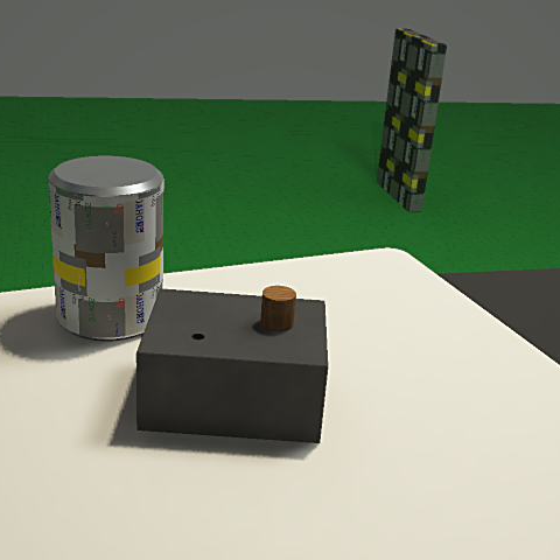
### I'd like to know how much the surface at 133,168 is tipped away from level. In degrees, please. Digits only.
0

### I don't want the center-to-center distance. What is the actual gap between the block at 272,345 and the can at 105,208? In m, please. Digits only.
0.029

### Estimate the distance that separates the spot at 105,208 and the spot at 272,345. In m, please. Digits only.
0.141

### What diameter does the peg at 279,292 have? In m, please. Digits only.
0.020

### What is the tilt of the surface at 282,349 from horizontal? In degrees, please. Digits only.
0

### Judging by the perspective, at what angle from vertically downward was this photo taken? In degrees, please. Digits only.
65

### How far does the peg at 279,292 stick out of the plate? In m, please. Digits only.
0.020

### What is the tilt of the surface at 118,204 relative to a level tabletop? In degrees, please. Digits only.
90

